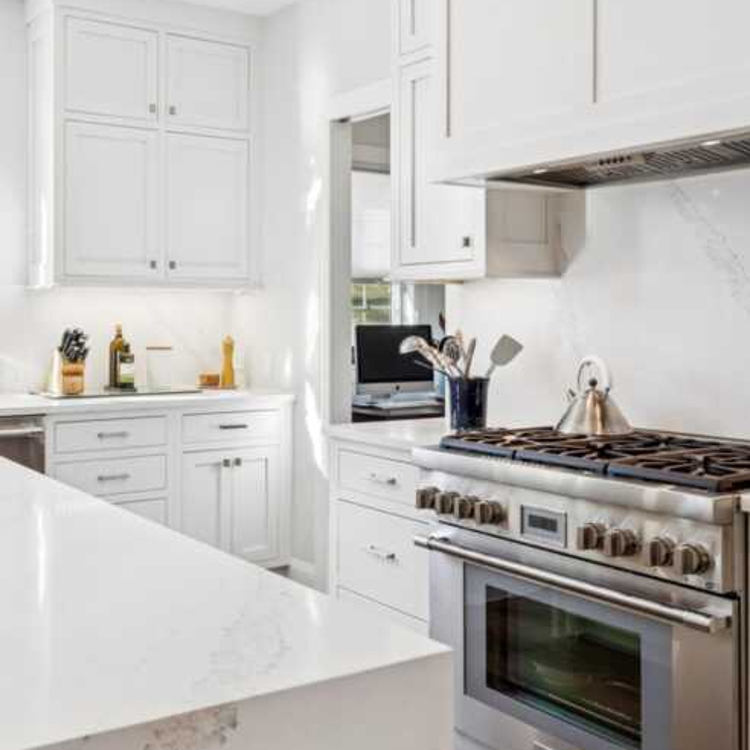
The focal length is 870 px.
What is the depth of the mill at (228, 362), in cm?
455.4
